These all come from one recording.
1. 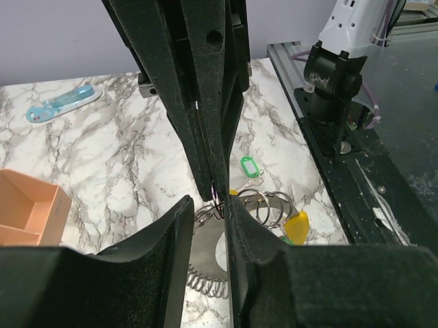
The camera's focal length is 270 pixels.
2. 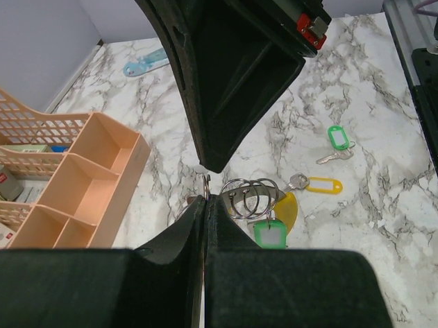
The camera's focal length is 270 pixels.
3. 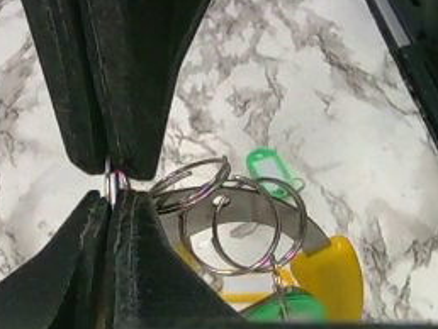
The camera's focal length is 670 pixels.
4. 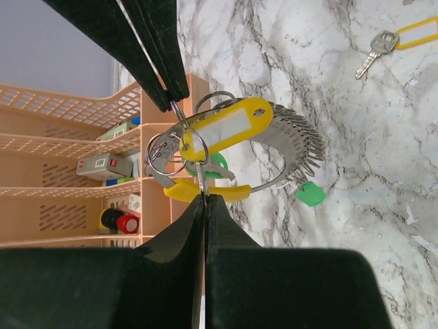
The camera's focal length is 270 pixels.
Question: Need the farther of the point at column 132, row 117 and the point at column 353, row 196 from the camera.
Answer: That's the point at column 132, row 117.

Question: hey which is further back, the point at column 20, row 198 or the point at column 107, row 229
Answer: The point at column 107, row 229.

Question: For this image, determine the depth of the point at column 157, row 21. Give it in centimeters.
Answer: Looks like 9.2cm.

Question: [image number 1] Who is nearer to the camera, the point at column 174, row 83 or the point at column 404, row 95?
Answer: Going with the point at column 174, row 83.

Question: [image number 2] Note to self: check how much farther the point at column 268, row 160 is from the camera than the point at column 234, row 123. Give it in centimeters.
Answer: 25.1cm, approximately.

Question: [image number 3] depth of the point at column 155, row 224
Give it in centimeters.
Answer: Looks like 12.1cm.

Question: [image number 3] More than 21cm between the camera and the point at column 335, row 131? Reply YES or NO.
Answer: YES

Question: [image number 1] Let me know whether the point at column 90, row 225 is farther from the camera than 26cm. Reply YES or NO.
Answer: YES

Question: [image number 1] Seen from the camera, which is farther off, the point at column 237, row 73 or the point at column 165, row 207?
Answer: The point at column 165, row 207.

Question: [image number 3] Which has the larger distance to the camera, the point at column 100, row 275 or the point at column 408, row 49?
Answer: The point at column 408, row 49 is the farther one.

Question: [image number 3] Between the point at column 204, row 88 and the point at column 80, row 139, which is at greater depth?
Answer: That's the point at column 204, row 88.

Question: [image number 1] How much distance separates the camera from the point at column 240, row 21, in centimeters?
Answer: About 14.8cm from the camera.

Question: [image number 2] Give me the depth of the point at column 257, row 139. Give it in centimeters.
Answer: The depth is 43.6cm.

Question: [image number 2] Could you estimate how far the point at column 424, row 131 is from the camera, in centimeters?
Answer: It's roughly 38.7cm from the lens.

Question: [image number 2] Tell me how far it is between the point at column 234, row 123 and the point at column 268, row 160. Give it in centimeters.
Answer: Straight line: 26.0cm.

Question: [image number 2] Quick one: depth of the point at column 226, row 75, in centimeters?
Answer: Looks like 14.1cm.

